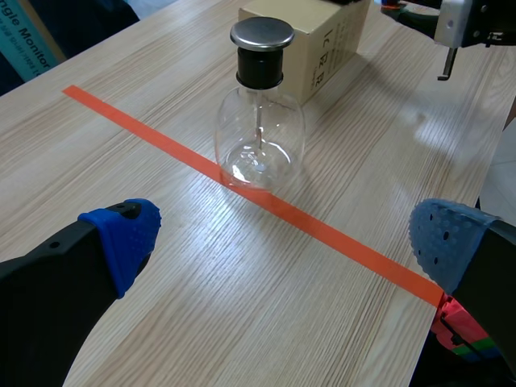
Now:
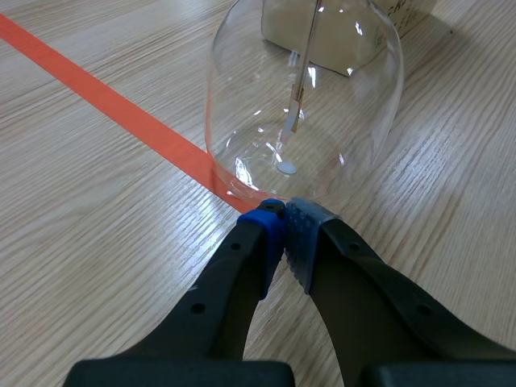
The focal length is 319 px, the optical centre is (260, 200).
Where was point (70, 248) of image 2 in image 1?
hidden
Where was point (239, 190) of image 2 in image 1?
[235, 182]
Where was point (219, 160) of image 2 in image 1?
[224, 167]
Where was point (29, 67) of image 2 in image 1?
[107, 122]
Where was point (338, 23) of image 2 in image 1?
[285, 78]
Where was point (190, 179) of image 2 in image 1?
[209, 179]
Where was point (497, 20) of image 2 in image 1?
[401, 52]
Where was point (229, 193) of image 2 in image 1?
[230, 184]
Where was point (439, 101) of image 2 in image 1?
[352, 117]
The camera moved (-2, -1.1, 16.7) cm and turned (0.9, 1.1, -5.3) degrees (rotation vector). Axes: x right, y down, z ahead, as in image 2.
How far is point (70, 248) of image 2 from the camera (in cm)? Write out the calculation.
In image 1: hidden, so can't triangulate
Depth: about 15.5 cm
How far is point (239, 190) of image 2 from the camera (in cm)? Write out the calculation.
In image 1: (235, 182)
Lens distortion: small
Without the rotation = (235, 182) rotated by (-0.9, -1.1, 5.3) degrees = (230, 184)
Parallax in x = 230 - 239 = -9 px, too small to triangulate
Depth: about 17.9 cm
